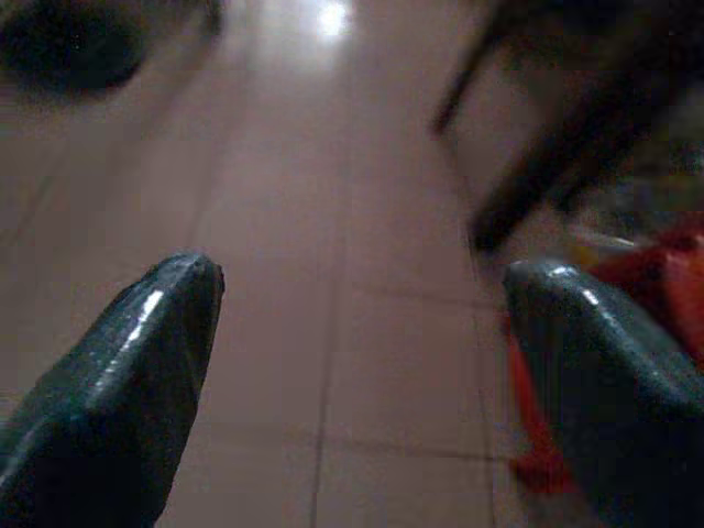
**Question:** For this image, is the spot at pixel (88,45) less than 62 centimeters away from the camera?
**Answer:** No.

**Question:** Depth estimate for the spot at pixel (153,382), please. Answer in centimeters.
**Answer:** 7 centimeters.

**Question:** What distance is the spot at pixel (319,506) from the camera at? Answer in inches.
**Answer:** 27 inches.

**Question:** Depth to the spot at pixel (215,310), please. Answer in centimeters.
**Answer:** 10 centimeters.

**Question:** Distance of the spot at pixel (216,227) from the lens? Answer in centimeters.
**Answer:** 88 centimeters.

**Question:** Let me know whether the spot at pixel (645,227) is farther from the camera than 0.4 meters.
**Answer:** Yes.

